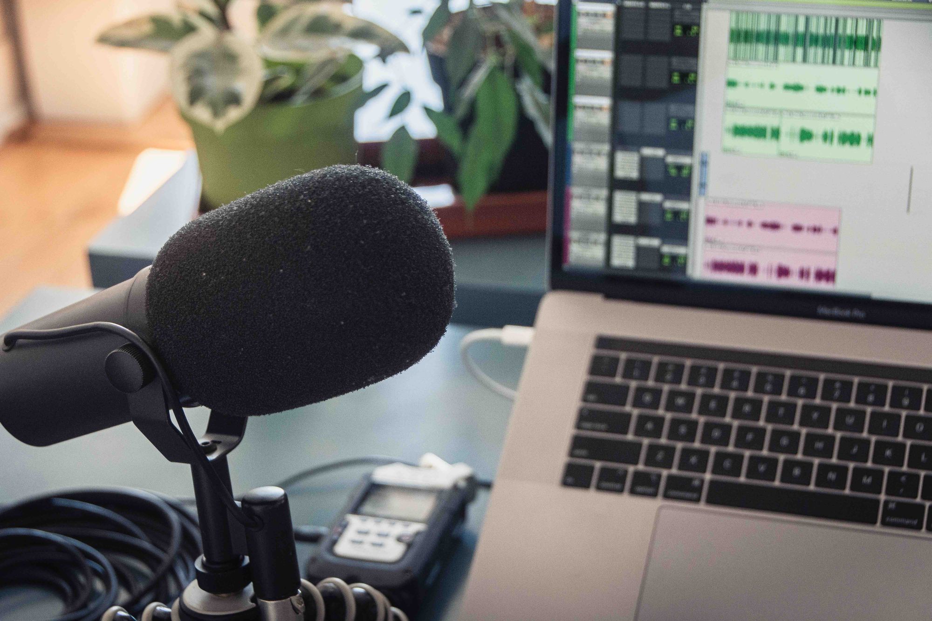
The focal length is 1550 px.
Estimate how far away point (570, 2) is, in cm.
82.1
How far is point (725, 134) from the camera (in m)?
0.82
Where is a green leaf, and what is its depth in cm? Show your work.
Location: (488, 136)
Edges: (469, 209), (503, 73)
Apparent size = √((503 - 469)² + (209 - 73)²) = 140 px
Real size ≈ 9.6 cm
Distance from the camera = focal length × real size / apparent size = 1550 × 9.6 / 140 = 106.3 cm
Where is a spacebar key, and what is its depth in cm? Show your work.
Location: (793, 502)
Edges: (707, 491), (879, 512)
Apparent size = √((879 - 707)² + (512 - 491)²) = 173 px
Real size ≈ 8.6 cm
Distance from the camera = focal length × real size / apparent size = 1550 × 8.6 / 173 = 77.1 cm
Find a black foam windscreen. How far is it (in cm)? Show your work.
Location: (300, 292)
Edges: (154, 342), (445, 242)
Apparent size = √((445 - 154)² + (342 - 242)²) = 308 px
Real size ≈ 11.9 cm
Distance from the camera = focal length × real size / apparent size = 1550 × 11.9 / 308 = 59.9 cm
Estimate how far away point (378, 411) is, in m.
0.96
